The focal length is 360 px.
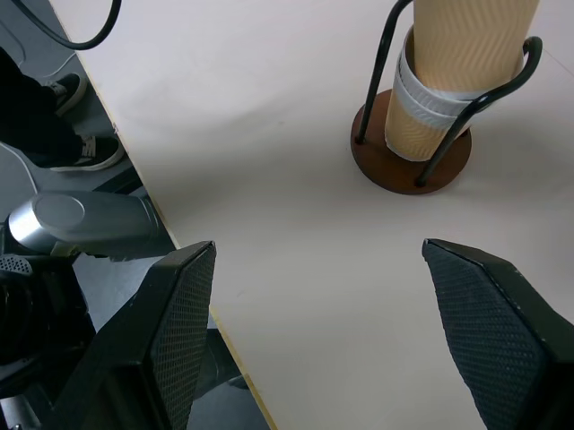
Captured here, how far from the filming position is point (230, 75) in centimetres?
36.5

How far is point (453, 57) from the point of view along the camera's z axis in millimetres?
191

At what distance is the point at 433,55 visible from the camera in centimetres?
19.8

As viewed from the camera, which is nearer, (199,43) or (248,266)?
(248,266)

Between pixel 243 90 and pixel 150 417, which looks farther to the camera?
pixel 243 90

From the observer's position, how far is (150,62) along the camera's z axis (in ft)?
1.244

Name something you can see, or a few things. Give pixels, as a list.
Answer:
- wire cup holder (386,170)

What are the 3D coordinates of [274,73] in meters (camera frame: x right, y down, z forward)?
(-0.007, -0.144, 0.360)

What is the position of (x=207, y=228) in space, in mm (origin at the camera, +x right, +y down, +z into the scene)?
(-67, 13, 320)

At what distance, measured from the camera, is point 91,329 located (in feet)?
1.306

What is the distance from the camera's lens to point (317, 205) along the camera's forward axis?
316 mm

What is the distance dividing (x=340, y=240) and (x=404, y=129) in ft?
0.343

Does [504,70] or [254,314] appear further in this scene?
[254,314]

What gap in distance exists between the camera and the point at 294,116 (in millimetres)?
344

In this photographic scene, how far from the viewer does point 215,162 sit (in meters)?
0.338

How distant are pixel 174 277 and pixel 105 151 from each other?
1279mm

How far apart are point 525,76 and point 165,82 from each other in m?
0.318

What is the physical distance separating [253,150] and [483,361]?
0.944 feet
